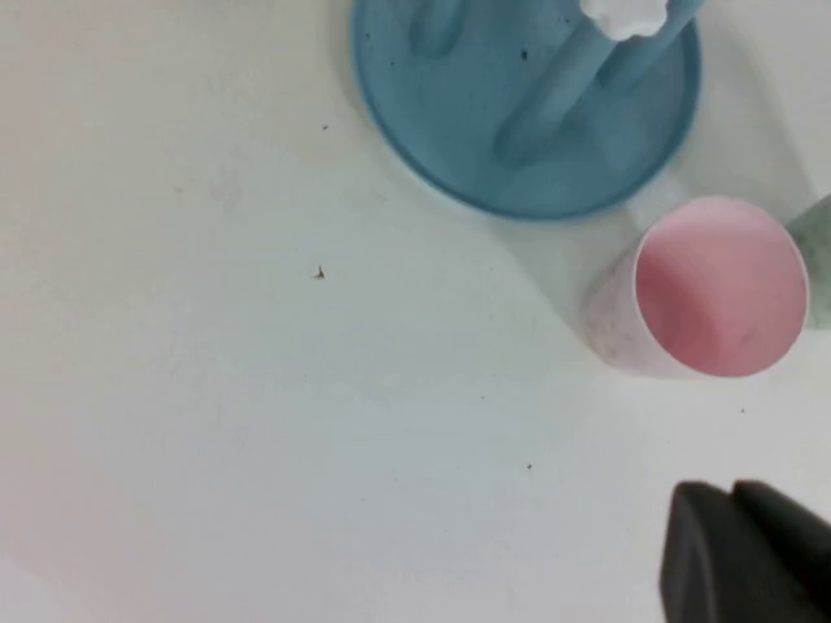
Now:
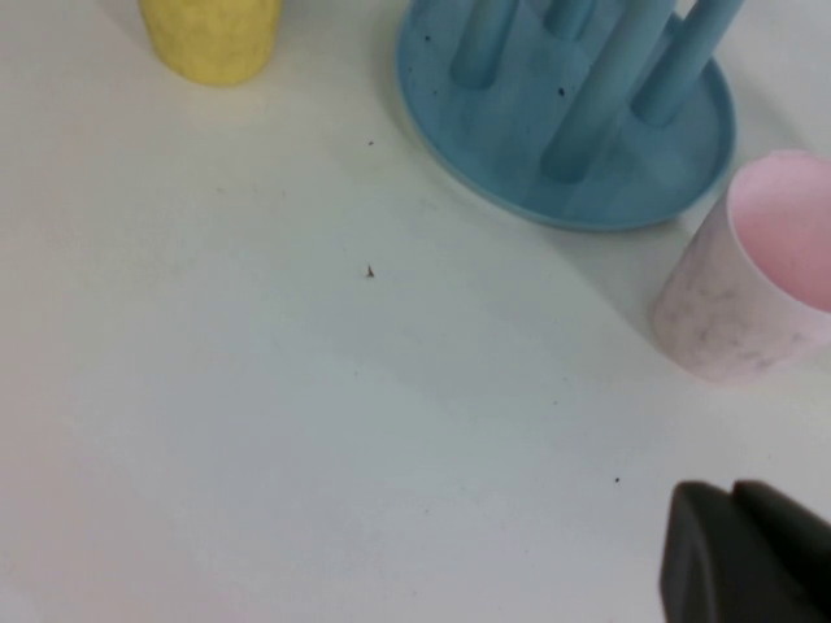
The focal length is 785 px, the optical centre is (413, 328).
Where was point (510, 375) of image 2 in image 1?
[442, 369]
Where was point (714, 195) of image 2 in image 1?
[666, 172]
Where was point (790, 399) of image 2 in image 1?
[697, 386]
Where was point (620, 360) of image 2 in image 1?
[545, 351]
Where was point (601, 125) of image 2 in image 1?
[547, 127]
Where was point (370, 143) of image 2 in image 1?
[324, 125]
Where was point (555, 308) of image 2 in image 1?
[490, 300]
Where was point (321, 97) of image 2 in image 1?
[275, 73]
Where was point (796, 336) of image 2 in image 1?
[684, 378]
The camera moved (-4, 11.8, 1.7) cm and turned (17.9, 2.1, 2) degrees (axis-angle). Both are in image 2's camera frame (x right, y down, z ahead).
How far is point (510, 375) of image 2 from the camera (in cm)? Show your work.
In image 1: (442, 369)
Lens distortion: small
Without the rotation = (442, 369) rotated by (-17.9, -2.1, -2) degrees = (420, 627)
Disparity in y = 627 - 375 = 252 px
Pixels from centre = 627 - 328 = 299 px
Depth = (focal length * move down - pixels from centre * move ahead) / disparity = (785 * 11.8 - 299 * 1.7) / 252 = (9263 - 508.3) / 252 = 8754.7 / 252 = 34.7 cm
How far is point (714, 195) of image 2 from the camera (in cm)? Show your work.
In image 1: (666, 172)
Lens distortion: small
Without the rotation = (666, 172) rotated by (-17.9, -2.1, -2) degrees = (630, 412)
Disparity in y = 412 - 195 = 217 px
Pixels from centre = 412 - 328 = 84 px
Depth = (focal length * move down - pixels from centre * move ahead) / disparity = (785 * 11.8 - 84 * 1.7) / 217 = (9263 - 142.8) / 217 = 9120.2 / 217 = 42.0 cm
